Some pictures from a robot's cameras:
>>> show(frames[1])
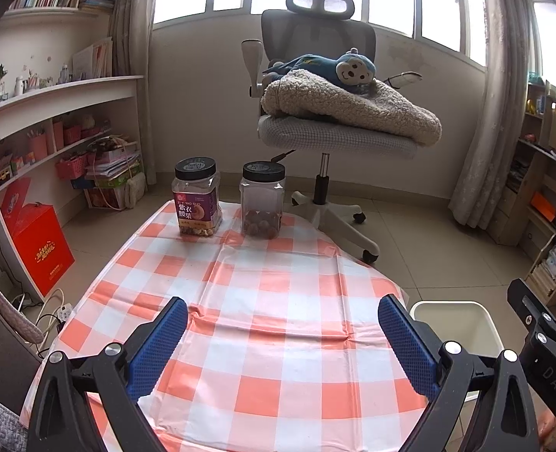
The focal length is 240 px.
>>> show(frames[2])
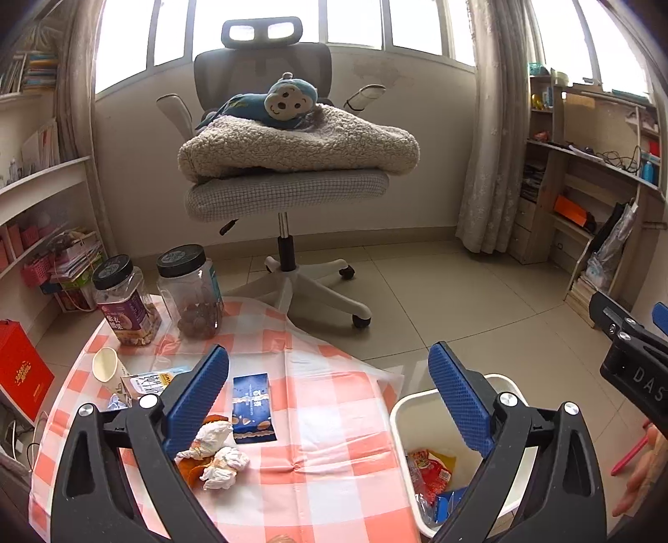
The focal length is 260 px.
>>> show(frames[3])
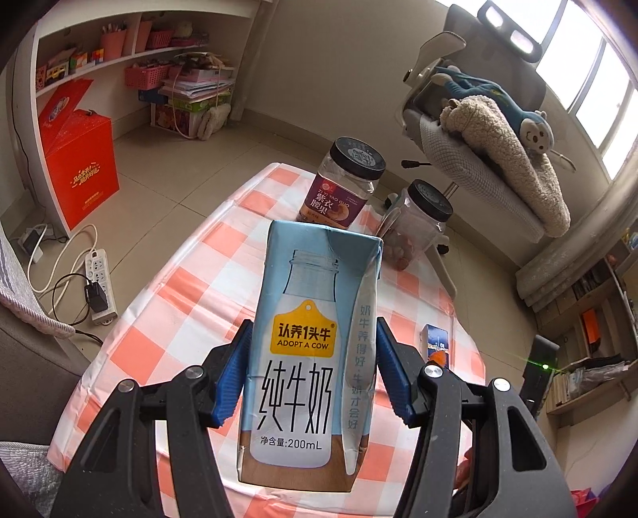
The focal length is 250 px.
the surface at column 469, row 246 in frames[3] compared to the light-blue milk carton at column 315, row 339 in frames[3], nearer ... the light-blue milk carton at column 315, row 339 in frames[3]
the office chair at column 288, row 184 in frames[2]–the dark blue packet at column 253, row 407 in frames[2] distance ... 39.4 centimetres
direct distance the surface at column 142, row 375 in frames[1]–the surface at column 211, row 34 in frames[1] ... 149.9 centimetres
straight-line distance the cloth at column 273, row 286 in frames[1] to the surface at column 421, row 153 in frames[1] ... 135.0 centimetres
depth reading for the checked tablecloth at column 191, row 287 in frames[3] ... 31.3 centimetres
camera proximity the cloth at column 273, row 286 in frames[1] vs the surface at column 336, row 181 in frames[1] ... the cloth at column 273, row 286 in frames[1]
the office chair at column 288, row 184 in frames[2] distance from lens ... 47.3 centimetres
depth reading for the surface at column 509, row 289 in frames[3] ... 120.8 centimetres
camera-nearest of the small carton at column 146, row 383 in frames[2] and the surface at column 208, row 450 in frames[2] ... the surface at column 208, row 450 in frames[2]
